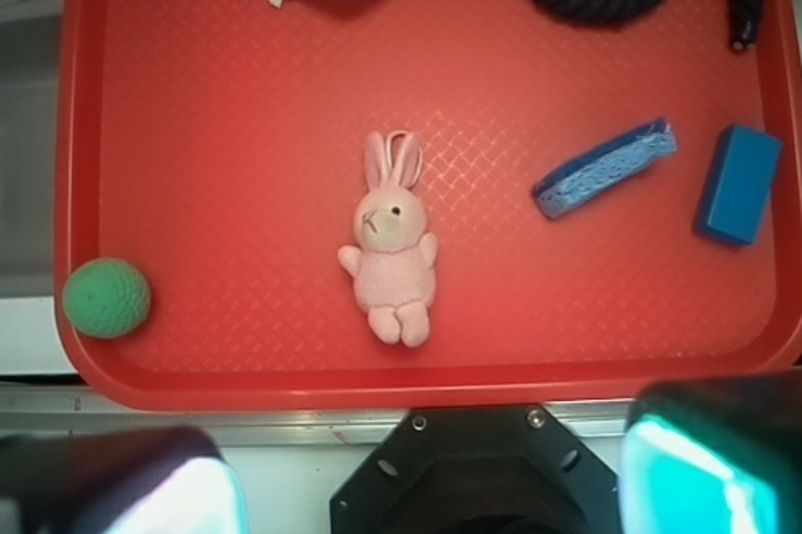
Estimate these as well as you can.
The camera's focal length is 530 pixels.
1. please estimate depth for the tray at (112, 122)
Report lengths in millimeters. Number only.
282
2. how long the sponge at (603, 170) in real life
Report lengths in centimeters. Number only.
7.4
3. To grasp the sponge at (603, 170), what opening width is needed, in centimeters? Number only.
2.1
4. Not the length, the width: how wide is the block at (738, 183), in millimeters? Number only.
33
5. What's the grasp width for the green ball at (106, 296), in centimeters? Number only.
4.1
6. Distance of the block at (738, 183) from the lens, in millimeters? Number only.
276
